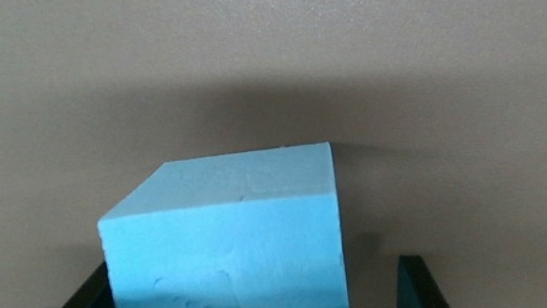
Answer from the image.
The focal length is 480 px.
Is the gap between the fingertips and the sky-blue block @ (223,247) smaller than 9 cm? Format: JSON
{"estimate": true}
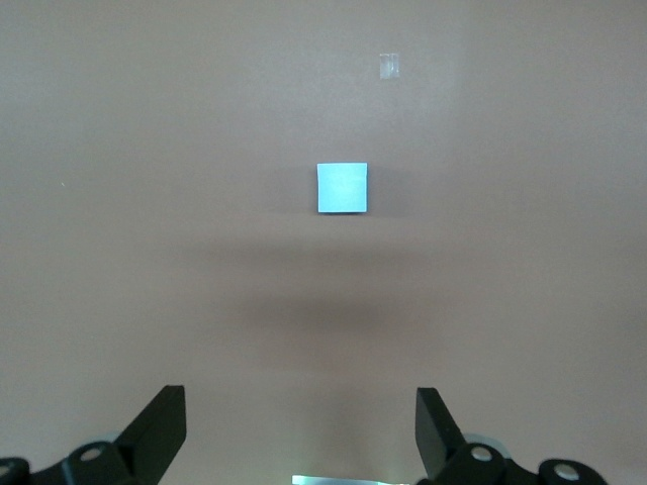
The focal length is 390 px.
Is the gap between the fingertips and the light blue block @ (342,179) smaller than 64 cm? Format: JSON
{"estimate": true}
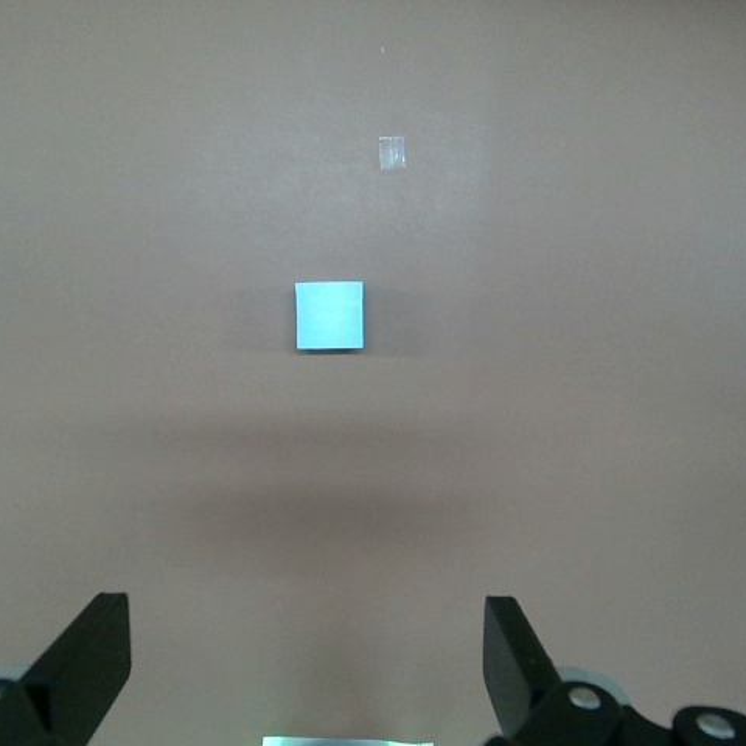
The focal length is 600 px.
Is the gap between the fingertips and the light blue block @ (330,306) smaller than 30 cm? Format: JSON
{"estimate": false}
